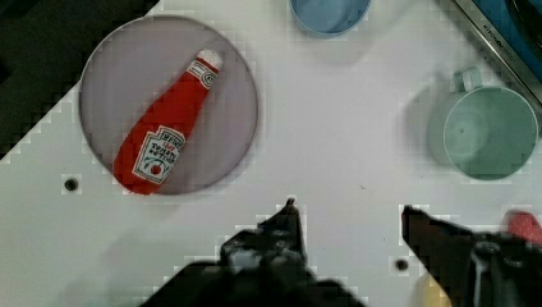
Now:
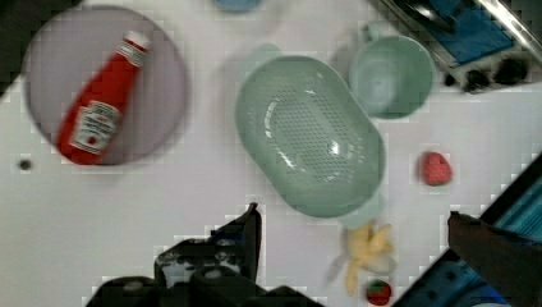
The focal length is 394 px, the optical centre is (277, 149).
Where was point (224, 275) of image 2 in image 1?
on the gripper
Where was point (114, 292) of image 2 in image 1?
on the gripper
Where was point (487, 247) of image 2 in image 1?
on the gripper
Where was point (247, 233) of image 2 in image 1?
on the gripper
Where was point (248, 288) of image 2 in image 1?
on the gripper
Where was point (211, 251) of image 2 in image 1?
on the gripper
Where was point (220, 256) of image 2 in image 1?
on the gripper
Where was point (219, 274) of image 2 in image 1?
on the gripper
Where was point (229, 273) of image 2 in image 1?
on the gripper
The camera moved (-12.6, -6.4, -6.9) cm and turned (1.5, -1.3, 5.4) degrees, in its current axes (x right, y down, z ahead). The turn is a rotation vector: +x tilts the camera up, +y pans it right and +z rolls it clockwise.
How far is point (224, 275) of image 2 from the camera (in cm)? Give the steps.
Same point in image 1: it moves with the camera, so can't triangulate
Depth ~ 10.0 cm
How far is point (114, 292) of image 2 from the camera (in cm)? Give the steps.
Same point in image 1: it moves with the camera, so can't triangulate
Depth ~ 9.2 cm
